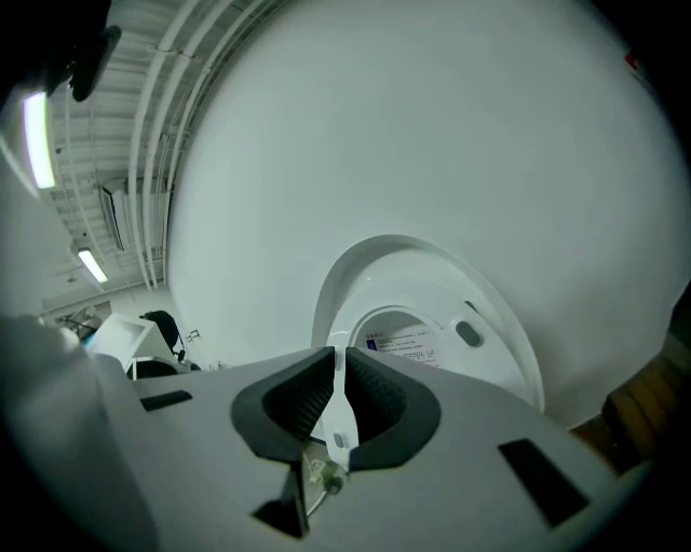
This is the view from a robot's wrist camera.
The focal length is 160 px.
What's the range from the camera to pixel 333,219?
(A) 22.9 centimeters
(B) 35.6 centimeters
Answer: (B) 35.6 centimeters
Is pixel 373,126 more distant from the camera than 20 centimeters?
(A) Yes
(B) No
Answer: (A) Yes
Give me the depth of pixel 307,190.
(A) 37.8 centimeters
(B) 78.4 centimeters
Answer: (A) 37.8 centimeters
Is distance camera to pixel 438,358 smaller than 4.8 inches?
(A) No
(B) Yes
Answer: (A) No
